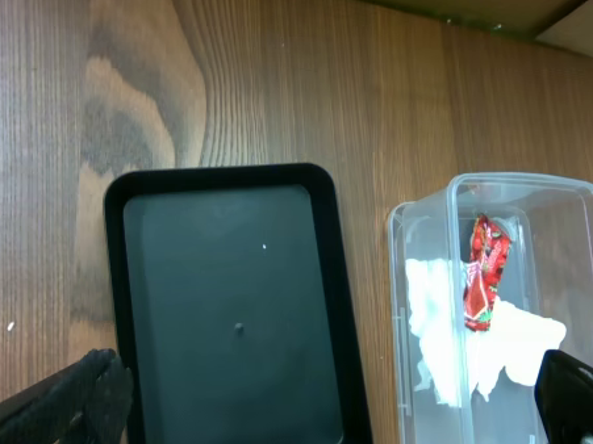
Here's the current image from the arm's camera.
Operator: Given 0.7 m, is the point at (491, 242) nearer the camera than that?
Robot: yep
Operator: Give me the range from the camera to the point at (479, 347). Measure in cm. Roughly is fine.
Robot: 42 cm
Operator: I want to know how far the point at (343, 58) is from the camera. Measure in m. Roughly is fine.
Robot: 0.45 m
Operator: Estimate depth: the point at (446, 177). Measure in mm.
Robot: 467 mm
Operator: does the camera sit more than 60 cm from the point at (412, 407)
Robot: nope
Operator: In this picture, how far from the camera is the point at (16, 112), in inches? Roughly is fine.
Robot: 14 in
